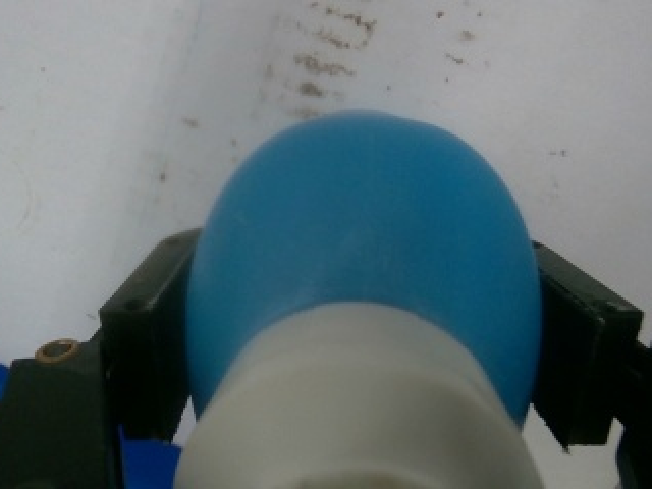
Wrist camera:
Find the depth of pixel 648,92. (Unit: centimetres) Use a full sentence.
The camera sees pixel 648,92 at a depth of 19.8 cm.

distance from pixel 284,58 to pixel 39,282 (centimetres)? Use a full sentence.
The actual distance between pixel 284,58 and pixel 39,282 is close to 18.3 cm.

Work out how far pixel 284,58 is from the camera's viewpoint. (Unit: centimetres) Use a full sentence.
The estimated depth of pixel 284,58 from the camera is 20.3 cm.

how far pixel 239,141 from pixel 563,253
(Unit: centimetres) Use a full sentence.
The straight-line distance between pixel 239,141 and pixel 563,253 is 16.6 cm.

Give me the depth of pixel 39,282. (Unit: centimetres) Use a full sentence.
From the viewpoint of this photo, pixel 39,282 is 24.2 cm away.

